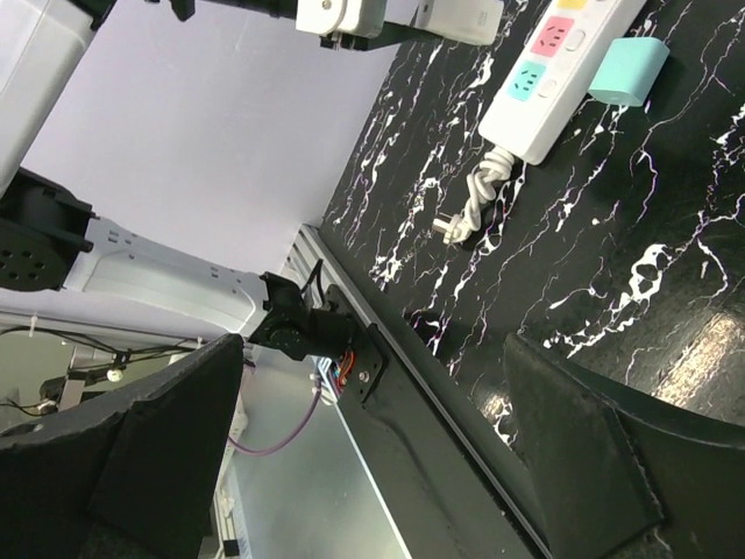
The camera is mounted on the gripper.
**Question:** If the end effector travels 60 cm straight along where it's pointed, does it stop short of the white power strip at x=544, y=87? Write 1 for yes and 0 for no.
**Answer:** 0

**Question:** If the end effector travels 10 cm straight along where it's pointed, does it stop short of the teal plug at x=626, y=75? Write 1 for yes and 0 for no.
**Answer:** 1

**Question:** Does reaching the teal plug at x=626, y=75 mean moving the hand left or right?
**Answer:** Right

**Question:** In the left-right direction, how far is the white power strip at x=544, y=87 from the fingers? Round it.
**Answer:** Right: 15 cm

